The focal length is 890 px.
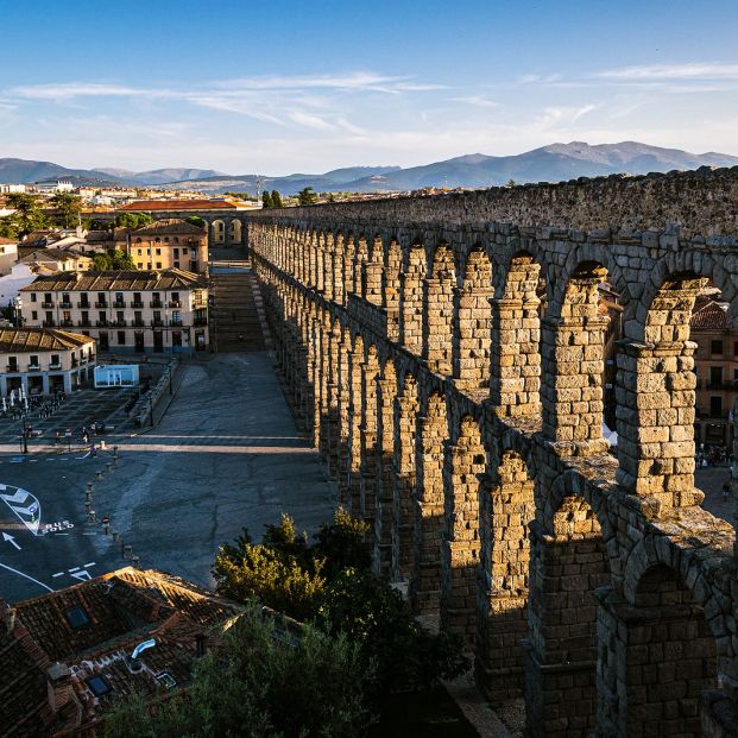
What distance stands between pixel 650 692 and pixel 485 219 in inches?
486

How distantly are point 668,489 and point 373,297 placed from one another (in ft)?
83.5

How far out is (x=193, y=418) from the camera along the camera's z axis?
68625 mm

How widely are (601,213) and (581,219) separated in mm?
847

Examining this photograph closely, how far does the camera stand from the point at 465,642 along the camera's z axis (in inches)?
1046

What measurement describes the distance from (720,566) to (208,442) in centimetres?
5036

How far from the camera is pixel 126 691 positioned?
21.2 metres

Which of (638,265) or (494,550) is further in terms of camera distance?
(494,550)

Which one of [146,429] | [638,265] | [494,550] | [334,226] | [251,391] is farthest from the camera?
[251,391]

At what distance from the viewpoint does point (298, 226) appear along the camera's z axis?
70.1 metres

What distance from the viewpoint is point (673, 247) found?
46.1 feet

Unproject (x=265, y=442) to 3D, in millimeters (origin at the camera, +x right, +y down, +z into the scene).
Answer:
(-7004, 4991, 60094)

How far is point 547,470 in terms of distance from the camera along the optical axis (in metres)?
19.3

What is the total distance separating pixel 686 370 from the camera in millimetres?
15422

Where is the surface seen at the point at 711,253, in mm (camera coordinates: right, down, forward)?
(5079, -1711, 13164)

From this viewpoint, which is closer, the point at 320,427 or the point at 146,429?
the point at 320,427

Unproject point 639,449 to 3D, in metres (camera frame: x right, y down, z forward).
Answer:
(4.72, 1.41, 15.47)

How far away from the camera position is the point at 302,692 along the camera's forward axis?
17.6 metres

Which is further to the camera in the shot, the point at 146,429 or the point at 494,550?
the point at 146,429

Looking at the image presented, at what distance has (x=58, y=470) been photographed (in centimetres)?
5538

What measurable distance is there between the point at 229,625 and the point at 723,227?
16442 millimetres

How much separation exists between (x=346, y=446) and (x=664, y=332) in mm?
30499

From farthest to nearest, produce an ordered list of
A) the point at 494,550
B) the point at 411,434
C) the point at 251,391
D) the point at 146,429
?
the point at 251,391 → the point at 146,429 → the point at 411,434 → the point at 494,550
